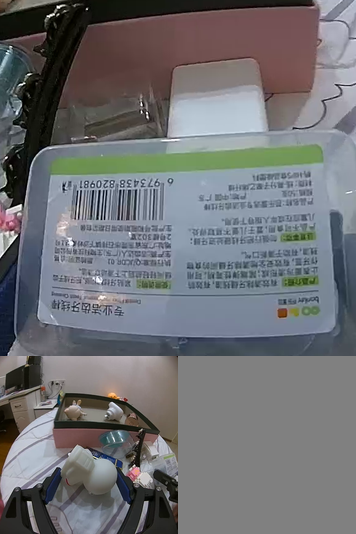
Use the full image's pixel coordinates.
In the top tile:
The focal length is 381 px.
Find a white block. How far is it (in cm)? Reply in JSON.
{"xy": [217, 98], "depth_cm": 15.1}
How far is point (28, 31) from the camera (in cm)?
15.8
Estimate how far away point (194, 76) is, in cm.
16.2
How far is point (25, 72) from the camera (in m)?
0.160
